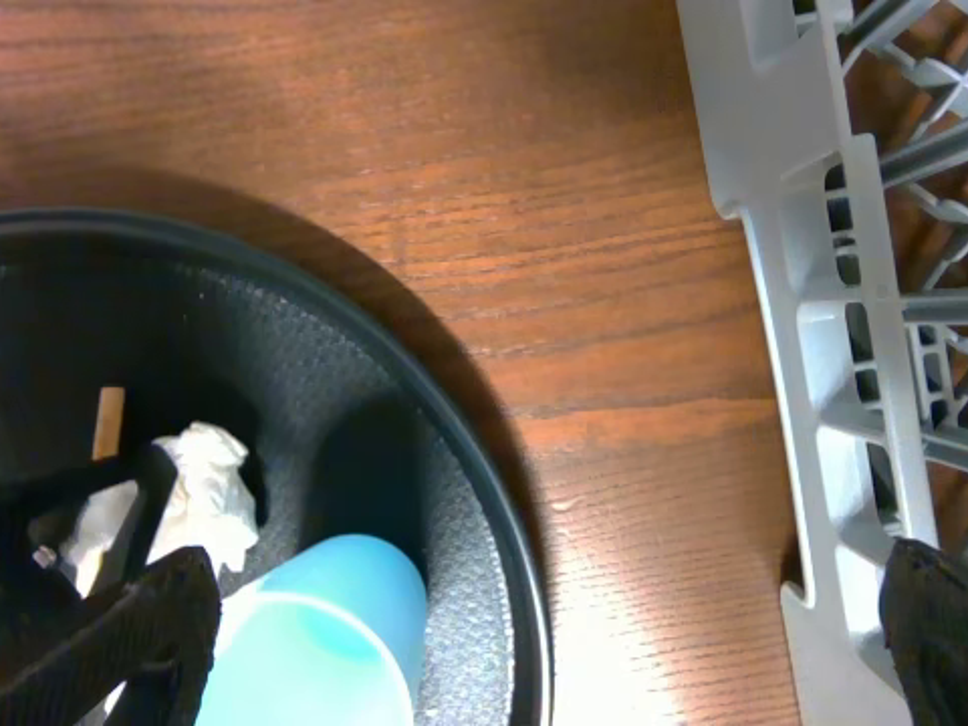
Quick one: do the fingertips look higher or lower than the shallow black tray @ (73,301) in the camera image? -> lower
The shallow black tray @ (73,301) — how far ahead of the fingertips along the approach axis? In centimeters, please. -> 17.3 centimeters
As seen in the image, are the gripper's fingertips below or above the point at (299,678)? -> above
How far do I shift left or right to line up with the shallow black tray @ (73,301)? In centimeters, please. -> left by 19.2 centimeters
